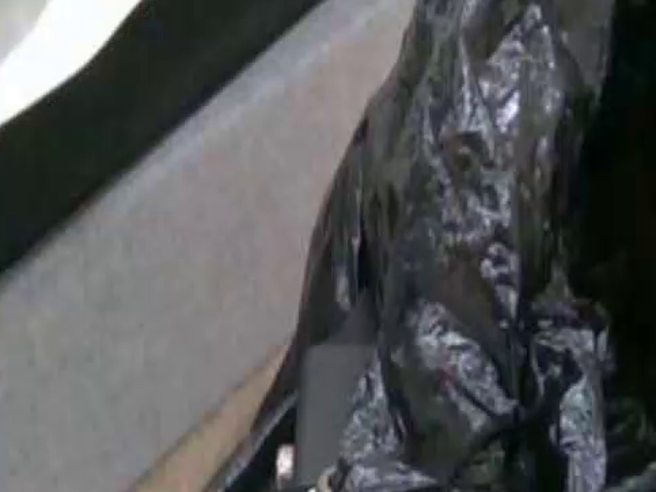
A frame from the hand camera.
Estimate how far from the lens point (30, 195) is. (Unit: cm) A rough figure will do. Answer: 32
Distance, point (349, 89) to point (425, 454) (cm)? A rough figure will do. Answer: 41
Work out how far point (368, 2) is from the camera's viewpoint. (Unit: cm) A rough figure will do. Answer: 49
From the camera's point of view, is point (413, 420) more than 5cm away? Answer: Yes.
